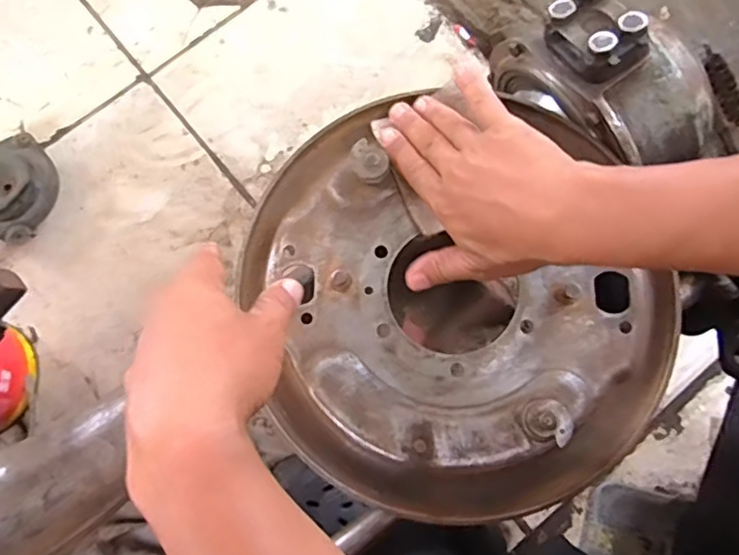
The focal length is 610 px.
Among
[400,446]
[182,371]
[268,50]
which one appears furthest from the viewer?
[268,50]

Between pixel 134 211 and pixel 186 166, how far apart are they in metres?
0.09

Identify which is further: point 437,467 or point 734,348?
point 734,348

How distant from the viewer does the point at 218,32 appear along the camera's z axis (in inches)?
34.61

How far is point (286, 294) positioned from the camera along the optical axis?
34.8cm

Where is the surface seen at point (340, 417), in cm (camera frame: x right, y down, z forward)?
(-2.0, 9.6, 41.5)

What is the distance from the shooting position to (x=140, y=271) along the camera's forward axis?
2.630 feet

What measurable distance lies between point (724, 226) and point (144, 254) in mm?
696

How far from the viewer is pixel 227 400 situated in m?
0.26

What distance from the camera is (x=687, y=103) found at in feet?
1.49

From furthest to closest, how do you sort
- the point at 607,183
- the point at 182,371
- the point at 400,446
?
1. the point at 400,446
2. the point at 607,183
3. the point at 182,371

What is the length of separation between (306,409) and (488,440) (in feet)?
0.41

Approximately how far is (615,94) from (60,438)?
47.6cm

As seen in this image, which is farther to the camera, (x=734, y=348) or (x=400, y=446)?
(x=734, y=348)

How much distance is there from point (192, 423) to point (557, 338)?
264mm

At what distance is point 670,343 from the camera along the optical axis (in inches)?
16.59

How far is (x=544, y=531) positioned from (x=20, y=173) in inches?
31.34

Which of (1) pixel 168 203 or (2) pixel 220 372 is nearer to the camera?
(2) pixel 220 372

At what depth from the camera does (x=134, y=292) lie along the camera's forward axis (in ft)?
2.61

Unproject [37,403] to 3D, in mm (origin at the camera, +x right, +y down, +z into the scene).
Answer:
(-415, 157, 750)

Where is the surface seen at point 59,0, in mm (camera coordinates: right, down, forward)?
(-464, -414, 892)

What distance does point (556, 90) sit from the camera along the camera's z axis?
1.520ft

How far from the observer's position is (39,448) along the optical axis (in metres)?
0.43
